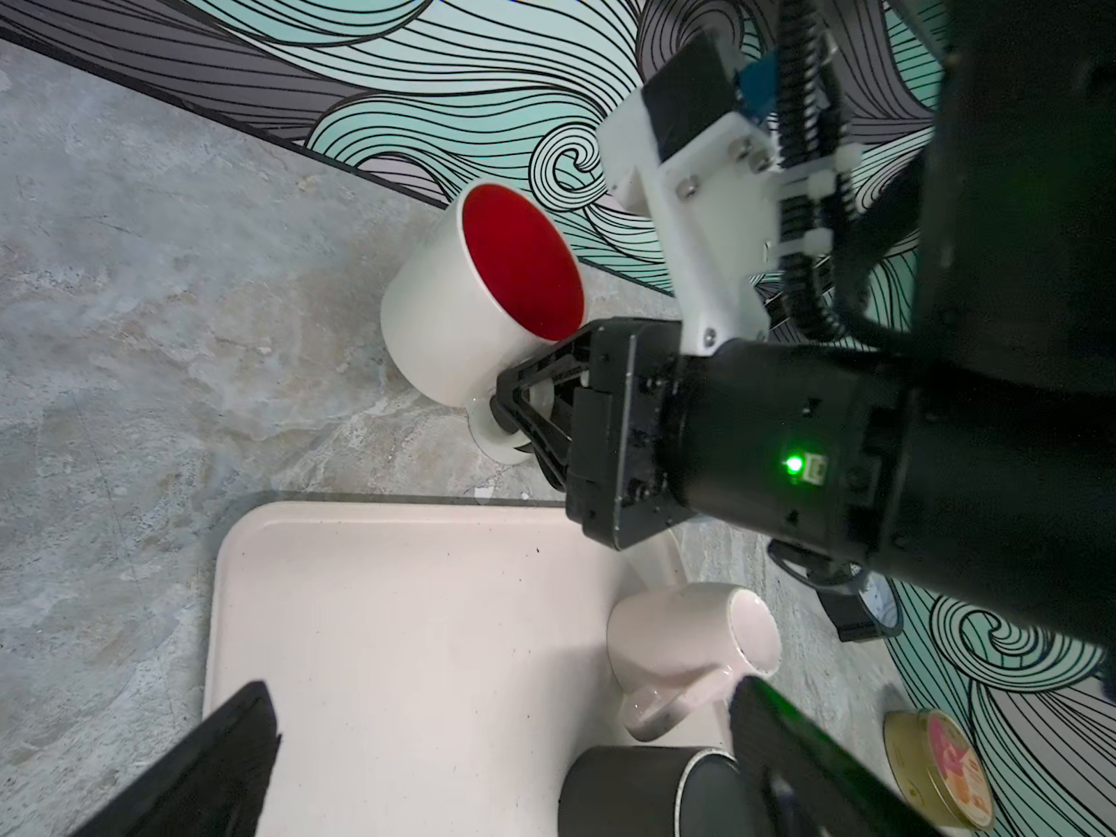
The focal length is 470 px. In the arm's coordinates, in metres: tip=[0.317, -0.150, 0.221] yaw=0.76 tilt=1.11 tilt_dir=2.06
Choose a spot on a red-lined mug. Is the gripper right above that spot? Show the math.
Red-lined mug: pixel (478, 311)
Spot straight below the gripper: (304, 739)
Gap right in the picture ≈ 0.012 m
Gap up in the picture ≈ 0.146 m
Picture right, in the arm's axes = (cos(yaw), sin(yaw)) = (cos(0.76), sin(0.76)) = (0.725, 0.689)
Picture up, in the arm's axes = (-sin(yaw), cos(yaw)) = (-0.689, 0.725)
Move = gap right × picture right + gap up × picture up = 0.012 × (0.725, 0.689) + 0.146 × (-0.689, 0.725) = (-0.092, 0.114) m
New position = tip + move = (0.317, -0.150) + (-0.092, 0.114) = (0.225, -0.036) m
Distance to move = √((-0.092)² + 0.114²) = 0.146 m
Lined up (within 0.02 m)? 0.146 ≥ 0.02, so no
